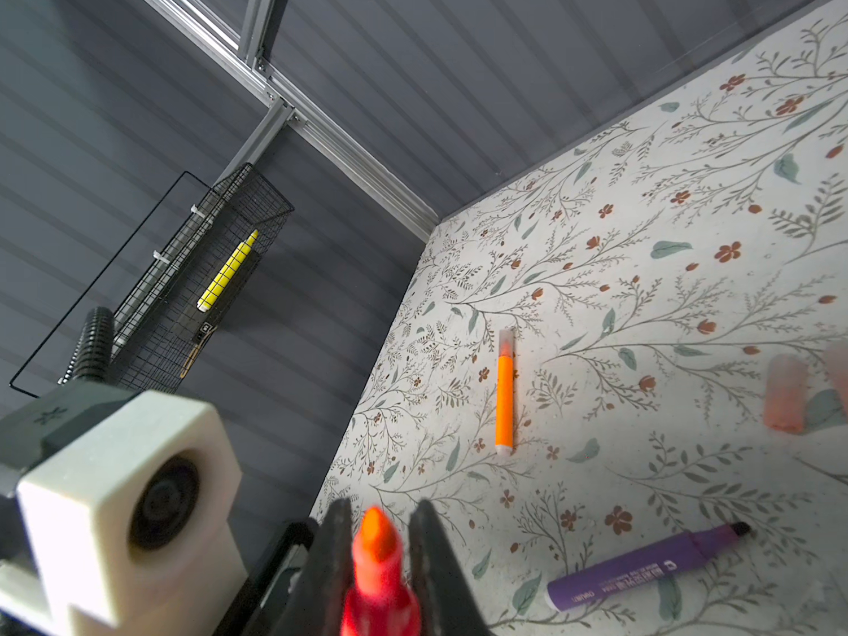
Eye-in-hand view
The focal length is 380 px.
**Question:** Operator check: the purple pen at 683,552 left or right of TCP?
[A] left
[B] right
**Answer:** [B] right

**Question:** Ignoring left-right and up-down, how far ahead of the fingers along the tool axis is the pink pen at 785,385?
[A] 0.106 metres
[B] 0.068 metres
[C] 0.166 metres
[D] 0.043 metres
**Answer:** [A] 0.106 metres

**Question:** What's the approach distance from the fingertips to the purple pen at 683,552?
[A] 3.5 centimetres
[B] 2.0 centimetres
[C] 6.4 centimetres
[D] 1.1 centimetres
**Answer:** [C] 6.4 centimetres

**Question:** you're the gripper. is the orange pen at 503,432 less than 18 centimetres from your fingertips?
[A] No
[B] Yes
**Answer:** [A] No

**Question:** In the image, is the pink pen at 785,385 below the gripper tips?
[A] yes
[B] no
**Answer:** [B] no

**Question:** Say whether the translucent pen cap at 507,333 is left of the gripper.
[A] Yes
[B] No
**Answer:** [B] No

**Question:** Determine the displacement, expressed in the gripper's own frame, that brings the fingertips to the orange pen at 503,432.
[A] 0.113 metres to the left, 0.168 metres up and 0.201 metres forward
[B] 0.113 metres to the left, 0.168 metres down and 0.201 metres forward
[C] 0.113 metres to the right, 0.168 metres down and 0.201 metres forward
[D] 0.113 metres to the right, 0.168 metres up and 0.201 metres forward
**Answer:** [C] 0.113 metres to the right, 0.168 metres down and 0.201 metres forward

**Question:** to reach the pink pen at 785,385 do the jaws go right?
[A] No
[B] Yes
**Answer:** [B] Yes

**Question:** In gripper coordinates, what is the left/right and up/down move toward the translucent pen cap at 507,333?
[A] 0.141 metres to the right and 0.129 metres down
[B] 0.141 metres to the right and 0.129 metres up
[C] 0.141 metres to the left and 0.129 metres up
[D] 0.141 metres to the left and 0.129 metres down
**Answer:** [A] 0.141 metres to the right and 0.129 metres down

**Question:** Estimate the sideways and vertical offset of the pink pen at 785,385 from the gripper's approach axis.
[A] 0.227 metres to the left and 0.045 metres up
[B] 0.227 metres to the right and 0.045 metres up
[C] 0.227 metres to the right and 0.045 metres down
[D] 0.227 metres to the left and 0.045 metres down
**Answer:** [C] 0.227 metres to the right and 0.045 metres down

